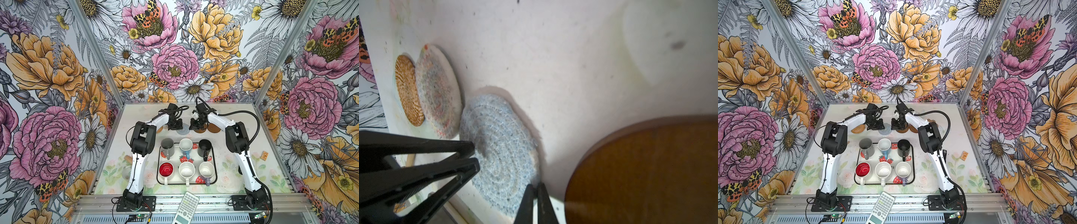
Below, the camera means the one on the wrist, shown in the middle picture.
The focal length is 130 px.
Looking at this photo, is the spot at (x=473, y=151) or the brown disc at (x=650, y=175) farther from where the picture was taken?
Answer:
The spot at (x=473, y=151) is the farther one.
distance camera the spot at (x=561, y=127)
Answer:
Its depth is about 3.1 inches.
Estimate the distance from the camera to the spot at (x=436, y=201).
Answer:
Maybe 3.8 inches.
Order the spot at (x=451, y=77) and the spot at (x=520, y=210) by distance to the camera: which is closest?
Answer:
The spot at (x=520, y=210) is closer.
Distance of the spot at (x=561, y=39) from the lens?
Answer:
About 2.7 inches.
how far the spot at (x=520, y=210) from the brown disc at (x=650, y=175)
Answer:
Looks like 2.5 inches.
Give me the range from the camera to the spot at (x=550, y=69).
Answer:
The depth is 2.9 inches.
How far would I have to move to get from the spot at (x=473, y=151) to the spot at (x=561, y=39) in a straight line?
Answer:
About 4.8 inches, straight-line.
